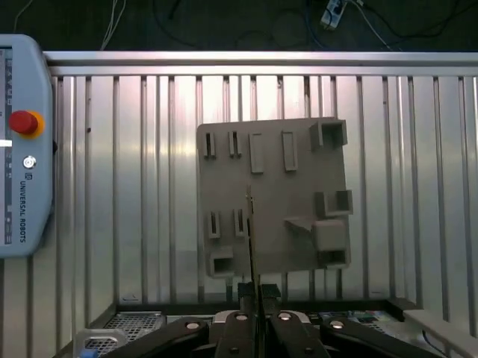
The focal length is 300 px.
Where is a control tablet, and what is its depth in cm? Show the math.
Pixel: (22, 149)
Edges: (26, 36), (26, 255)
Size in the image = 255 - 36 = 219 px
Real size ≈ 28.7 cm
Distance = focal length × real size / size in the image = 300 × 28.7 / 219 = 39.3 cm
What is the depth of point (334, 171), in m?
0.42
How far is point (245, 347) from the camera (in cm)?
9.0
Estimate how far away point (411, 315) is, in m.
0.35
